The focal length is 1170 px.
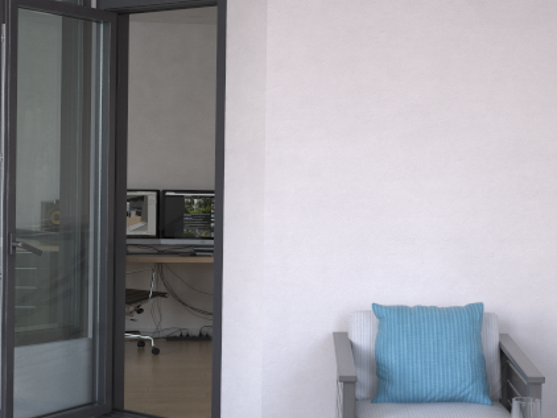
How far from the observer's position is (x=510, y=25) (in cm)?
533

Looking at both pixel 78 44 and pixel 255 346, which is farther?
pixel 78 44

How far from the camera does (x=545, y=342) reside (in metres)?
5.39

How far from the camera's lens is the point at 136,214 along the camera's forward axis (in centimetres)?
992

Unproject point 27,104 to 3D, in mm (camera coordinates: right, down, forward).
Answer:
(-1145, -478, 5447)

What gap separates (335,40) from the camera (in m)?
5.27

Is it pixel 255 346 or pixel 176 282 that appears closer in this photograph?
pixel 255 346

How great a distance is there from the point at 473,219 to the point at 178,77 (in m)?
5.14

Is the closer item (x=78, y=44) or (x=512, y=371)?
(x=512, y=371)

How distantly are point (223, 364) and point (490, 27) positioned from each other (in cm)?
199

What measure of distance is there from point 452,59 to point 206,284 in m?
5.18

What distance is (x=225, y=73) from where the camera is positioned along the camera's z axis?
17.8 ft

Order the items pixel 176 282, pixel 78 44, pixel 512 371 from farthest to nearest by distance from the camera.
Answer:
1. pixel 176 282
2. pixel 78 44
3. pixel 512 371

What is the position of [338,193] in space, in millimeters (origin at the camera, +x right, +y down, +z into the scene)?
(274, -72, 5301)

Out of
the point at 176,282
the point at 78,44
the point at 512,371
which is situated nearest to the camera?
the point at 512,371

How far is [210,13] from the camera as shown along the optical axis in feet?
30.7

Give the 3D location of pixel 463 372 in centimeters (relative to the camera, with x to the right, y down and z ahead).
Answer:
(77, 68, 484)

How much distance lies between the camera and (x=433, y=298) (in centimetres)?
535

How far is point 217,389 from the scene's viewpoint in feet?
18.0

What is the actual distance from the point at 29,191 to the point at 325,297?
145 cm

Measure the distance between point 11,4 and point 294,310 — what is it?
6.09 ft

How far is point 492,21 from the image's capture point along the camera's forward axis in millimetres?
5321

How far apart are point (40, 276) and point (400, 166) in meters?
1.76
